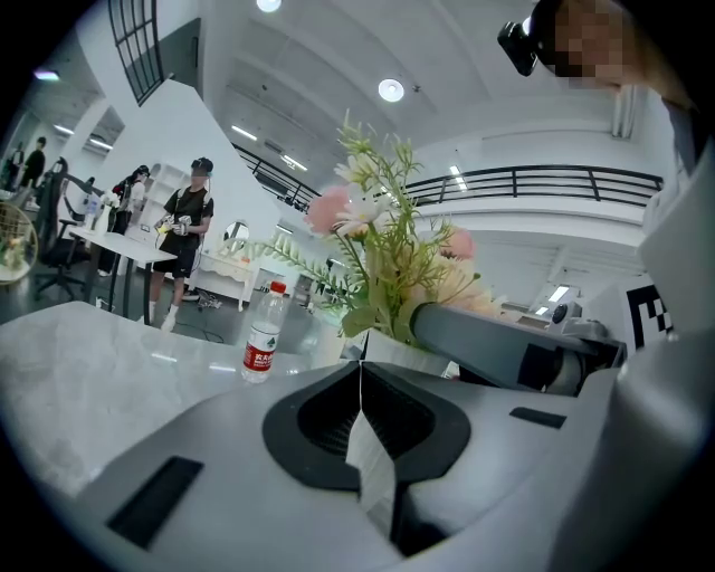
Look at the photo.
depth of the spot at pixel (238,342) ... 1.7 meters
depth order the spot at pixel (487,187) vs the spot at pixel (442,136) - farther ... The spot at pixel (442,136)
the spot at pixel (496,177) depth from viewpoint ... 2.3 meters
